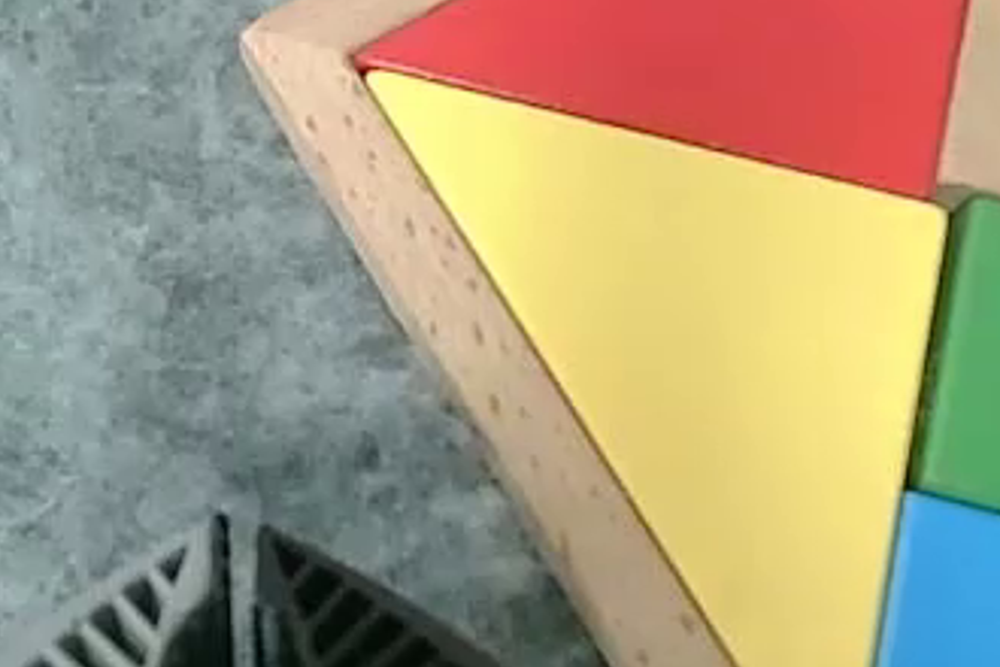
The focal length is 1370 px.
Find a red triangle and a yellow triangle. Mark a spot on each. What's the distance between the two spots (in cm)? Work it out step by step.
Red triangle: at (765, 10), depth ≈ 16.3 cm
Yellow triangle: at (725, 307), depth ≈ 15.3 cm
Difference across the image ≈ 3.7 cm
Depth difference = 16.3 − 15.3 = 1.0 cm
Total distance = √(difference across the image² + depth difference²) = √(3.7² + 1.0²) = 3.8 cm
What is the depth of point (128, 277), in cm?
16.4
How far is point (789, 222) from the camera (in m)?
0.156
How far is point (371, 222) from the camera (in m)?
0.157
